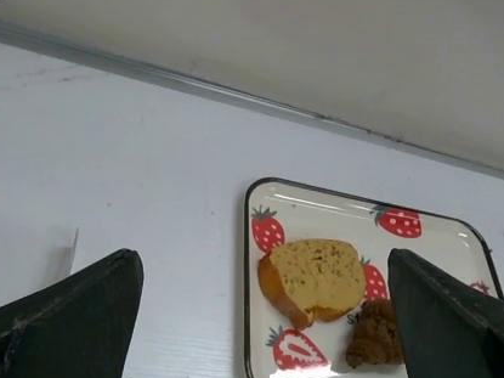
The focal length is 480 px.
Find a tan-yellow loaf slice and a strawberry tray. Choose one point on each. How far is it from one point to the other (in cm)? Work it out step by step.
Tan-yellow loaf slice: at (312, 278), depth: about 49.7 cm
Strawberry tray: at (299, 374), depth: about 45.5 cm
Offset in the image plane: about 8.7 cm
Depth offset = 49.7 - 45.5 = 4.2 cm
Distance = sqrt(offset in the image plane^2 + depth offset^2) = sqrt(8.7^2 + 4.2^2) = 9.7 cm
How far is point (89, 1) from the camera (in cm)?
54.7
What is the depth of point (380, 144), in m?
0.72
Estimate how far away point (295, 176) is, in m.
0.61
